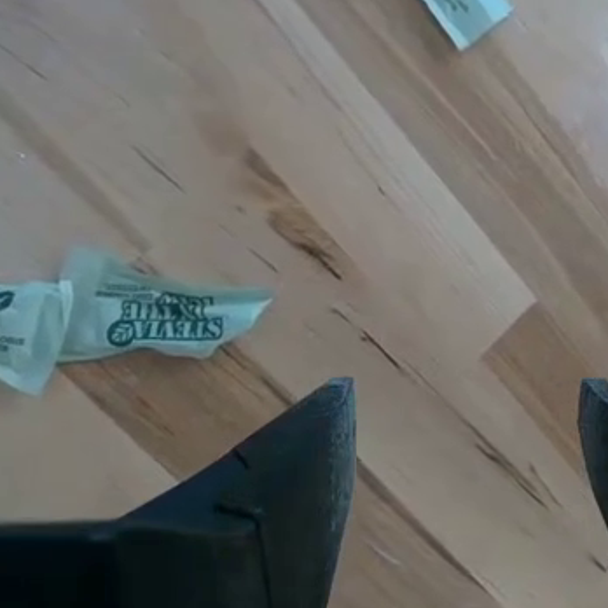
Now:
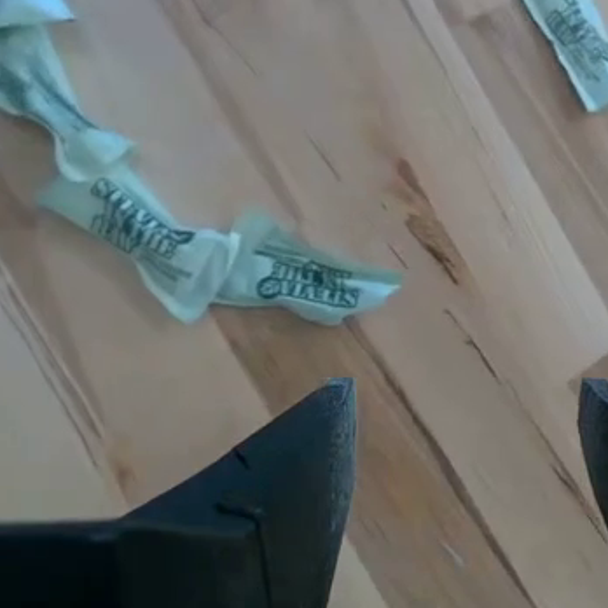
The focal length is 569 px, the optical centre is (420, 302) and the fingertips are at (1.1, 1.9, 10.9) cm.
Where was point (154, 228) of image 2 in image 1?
out of view
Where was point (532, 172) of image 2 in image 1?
[405, 131]
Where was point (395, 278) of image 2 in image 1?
[264, 293]
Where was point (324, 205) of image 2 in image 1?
[167, 223]
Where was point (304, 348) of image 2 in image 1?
[181, 385]
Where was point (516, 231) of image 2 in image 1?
[396, 204]
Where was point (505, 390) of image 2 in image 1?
[413, 380]
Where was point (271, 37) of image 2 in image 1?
[55, 28]
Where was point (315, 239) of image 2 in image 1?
[165, 265]
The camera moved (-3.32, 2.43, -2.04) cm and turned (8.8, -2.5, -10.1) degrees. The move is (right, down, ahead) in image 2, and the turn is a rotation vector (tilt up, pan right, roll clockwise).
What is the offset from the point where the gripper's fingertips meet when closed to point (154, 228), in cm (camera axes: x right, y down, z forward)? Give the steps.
In image 1: out of view, so can't triangulate
Estimated depth ≈ 17.7 cm
Right of the camera = (x - centre x) · depth / focal length = (154 - 420) · 17.7 / 569 = -8.3 cm
Down from the camera = (y - centre y) · depth / focal length = (228 - 302) · 17.7 / 569 = -2.3 cm
From the fingertips = (right, down, depth) - fingertips = (-8.3, -2.3, 17.7) - (1.1, 1.9, 10.9) = (-9.4, -4.2, 6.8) cm
Between the fingers? no
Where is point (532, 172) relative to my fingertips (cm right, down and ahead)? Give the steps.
In image 1: (405, 131)
Lens distortion: small
With the camera's turn undone = (405, 131) rotated by (-8.8, 2.5, 10.1) degrees = (452, 224)
Shift in x = 452 - 532 = -80 px
Pixels from centre = 452 - 420 = 32 px
Depth = (focal length · move right - pixels from centre · move ahead) / shift = (569 · (-3.32) - 32 · (-2.04)) / (-80) = (-1889.08 - (-65.28)) / (-80) = -1823.8 / (-80) = 22.8 cm
Right of the camera = (x - centre x) · depth / focal length = (532 - 420) · 22.8 / 569 = 4.5 cm
Down from the camera = (y - centre y) · depth / focal length = (172 - 302) · 22.8 / 569 = -5.2 cm
From the fingertips = (right, down, depth) - fingertips = (4.5, -5.2, 22.8) - (1.1, 1.9, 10.9) = (3.4, -7.1, 11.9) cm
Between the fingers? no
